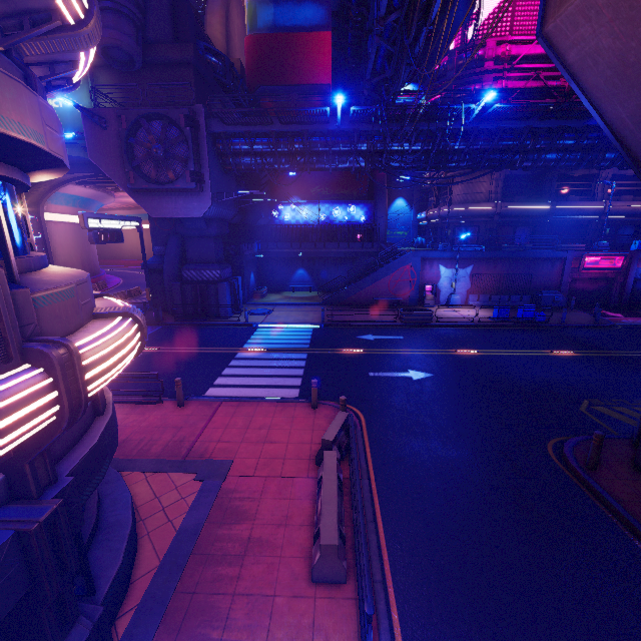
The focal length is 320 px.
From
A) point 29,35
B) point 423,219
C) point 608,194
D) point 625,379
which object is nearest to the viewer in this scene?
point 29,35

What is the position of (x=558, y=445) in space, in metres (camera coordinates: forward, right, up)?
(9.73, 7.22, -3.78)

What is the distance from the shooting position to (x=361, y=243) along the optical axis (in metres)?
33.4

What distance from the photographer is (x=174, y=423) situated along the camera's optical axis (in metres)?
10.6

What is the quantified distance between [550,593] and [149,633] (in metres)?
6.79

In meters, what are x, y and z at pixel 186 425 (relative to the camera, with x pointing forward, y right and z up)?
(10.51, -4.38, -3.43)

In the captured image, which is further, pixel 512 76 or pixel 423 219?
pixel 423 219

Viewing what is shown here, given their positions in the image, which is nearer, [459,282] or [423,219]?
[459,282]

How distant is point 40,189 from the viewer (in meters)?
28.7

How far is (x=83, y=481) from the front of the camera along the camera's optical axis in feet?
14.8

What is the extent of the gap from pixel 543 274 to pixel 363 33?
22.7 m

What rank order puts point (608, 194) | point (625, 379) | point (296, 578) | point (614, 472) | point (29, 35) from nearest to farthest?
point (29, 35)
point (296, 578)
point (614, 472)
point (625, 379)
point (608, 194)

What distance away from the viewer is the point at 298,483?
316 inches

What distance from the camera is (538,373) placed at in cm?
1480

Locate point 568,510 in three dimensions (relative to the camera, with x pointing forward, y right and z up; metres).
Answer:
(7.43, 5.75, -4.40)

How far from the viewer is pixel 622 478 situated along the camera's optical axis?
813 cm

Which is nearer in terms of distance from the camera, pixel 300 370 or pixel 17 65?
pixel 17 65

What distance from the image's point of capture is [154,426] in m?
10.5

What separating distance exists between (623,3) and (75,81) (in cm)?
1066

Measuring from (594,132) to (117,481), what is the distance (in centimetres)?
2896

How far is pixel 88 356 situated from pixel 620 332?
28.2 m

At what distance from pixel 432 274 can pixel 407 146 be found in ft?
36.7

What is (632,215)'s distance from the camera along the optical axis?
30.9 metres
